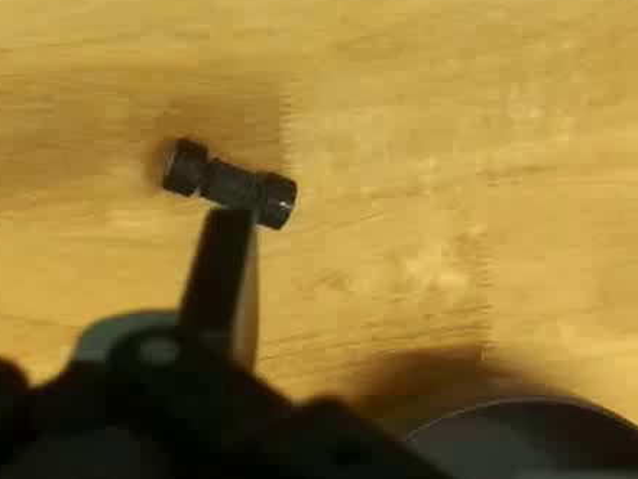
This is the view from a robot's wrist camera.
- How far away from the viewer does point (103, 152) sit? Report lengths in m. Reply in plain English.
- The distance from the camera to point (103, 152) is 0.416 m.
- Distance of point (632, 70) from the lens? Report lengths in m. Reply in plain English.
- Along the camera's viewing axis, point (632, 70) is 0.448 m out.
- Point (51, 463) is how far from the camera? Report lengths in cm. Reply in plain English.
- Seen from the camera, point (51, 463) lies at a depth of 11.3 cm.
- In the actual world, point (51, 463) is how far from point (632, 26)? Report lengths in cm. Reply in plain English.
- The real-world distance between point (51, 463) and point (632, 26) is approximately 38.4 cm.
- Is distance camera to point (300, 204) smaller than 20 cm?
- no
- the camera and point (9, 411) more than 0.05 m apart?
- yes
